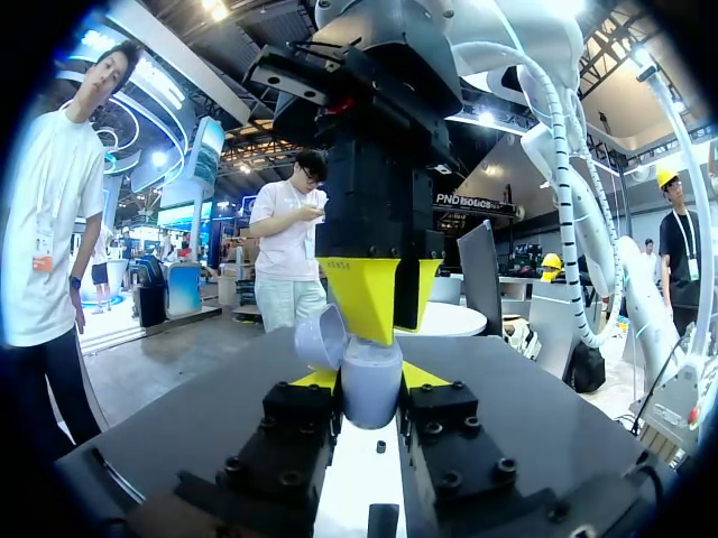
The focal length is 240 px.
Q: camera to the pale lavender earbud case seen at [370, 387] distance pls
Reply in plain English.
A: Around 8.6 centimeters.
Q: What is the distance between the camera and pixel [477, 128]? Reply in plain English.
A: Roughly 378.7 centimeters.
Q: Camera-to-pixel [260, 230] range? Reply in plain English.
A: 104.9 centimeters.
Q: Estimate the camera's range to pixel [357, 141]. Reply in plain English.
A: 7.8 centimeters, roughly.
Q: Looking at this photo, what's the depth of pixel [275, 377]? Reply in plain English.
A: It's roughly 36.5 centimeters from the lens.
